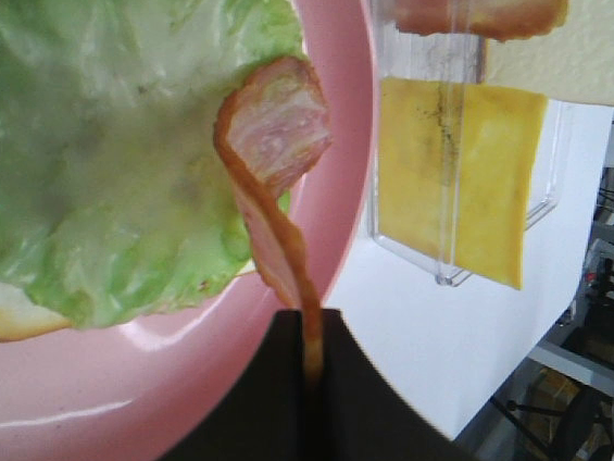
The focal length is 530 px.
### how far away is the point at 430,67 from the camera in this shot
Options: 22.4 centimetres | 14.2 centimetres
22.4 centimetres

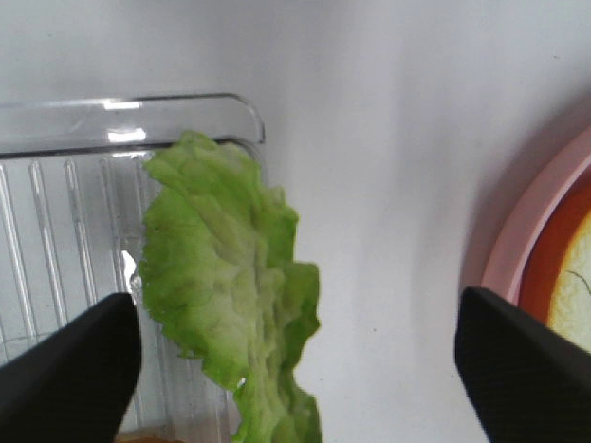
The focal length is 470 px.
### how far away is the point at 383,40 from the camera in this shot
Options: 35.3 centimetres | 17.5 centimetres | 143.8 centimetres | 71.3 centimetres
17.5 centimetres

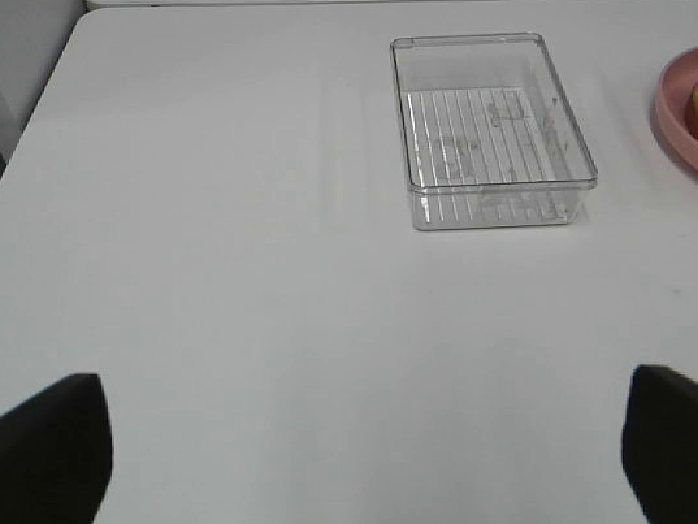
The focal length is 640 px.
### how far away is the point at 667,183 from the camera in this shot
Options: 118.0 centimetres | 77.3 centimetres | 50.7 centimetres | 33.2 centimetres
50.7 centimetres

